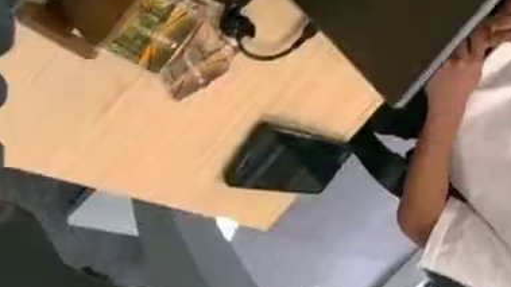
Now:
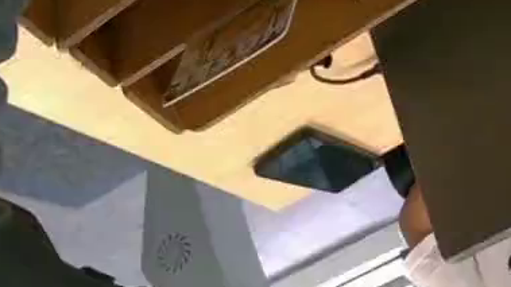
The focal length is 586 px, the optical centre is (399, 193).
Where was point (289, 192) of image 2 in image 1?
[270, 203]
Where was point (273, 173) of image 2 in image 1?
[245, 179]
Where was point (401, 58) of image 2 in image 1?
out of view
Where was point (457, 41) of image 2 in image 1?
out of view
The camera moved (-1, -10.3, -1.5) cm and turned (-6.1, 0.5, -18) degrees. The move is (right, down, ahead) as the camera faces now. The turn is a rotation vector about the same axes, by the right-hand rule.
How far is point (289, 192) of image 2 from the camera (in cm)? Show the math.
Match in image 1: (270, 203)
Lens distortion: small
Corrected for the turn = (270, 203) rotated by (6.1, -0.5, 18) degrees = (277, 100)
Shift in y = 100 - 192 = -92 px
Pixels from centre = 100 - 193 = -93 px
Depth = (focal length * move down - pixels from centre * move ahead) / shift = (586 * (-10.3) - (-93) * (-1.5)) / (-92) = (-6035.8 - 139.5) / (-92) = -6175.3 / (-92) = 67.1 cm
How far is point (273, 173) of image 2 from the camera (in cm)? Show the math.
Match in image 1: (245, 179)
Lens distortion: small
Corrected for the turn = (245, 179) rotated by (6.1, -0.5, 18) degrees = (259, 68)
Shift in y = 68 - 173 = -105 px
Pixels from centre = 68 - 193 = -125 px
Depth = (focal length * move down - pixels from centre * move ahead) / shift = (586 * (-10.3) - (-125) * (-1.5)) / (-105) = (-6035.8 - 187.5) / (-105) = -6223.3 / (-105) = 59.3 cm
